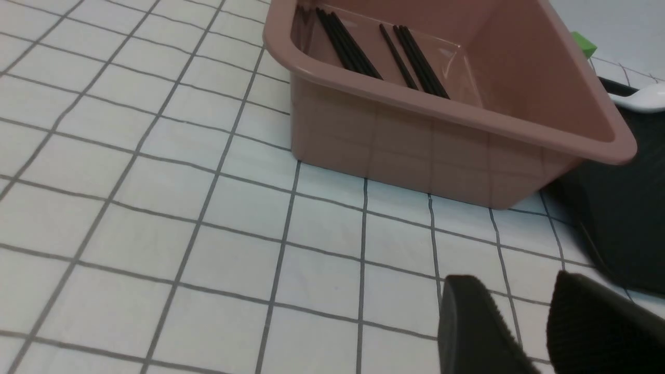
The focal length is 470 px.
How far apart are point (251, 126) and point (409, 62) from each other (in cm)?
19.7

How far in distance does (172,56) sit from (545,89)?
0.274m

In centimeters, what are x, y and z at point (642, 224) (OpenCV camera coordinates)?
(23.6, 2.4, 36.1)

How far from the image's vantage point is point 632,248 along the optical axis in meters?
0.333

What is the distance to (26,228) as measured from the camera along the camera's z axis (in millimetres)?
223

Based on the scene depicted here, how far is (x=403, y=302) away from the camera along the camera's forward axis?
0.254 m

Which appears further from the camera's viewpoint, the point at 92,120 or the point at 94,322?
the point at 92,120

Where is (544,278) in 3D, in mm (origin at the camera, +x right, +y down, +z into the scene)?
(132, 54, 296)

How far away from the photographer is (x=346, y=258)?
0.865ft

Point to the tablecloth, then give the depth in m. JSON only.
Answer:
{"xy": [156, 172], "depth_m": 0.268}

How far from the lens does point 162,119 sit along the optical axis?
299mm

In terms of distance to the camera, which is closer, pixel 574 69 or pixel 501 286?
pixel 501 286

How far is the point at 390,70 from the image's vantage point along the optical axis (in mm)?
423

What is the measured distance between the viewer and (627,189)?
392 millimetres

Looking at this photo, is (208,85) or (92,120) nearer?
(92,120)

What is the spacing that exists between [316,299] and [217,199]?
8.1cm

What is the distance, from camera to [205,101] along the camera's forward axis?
1.062ft

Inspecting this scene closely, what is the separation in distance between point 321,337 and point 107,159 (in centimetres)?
15.5
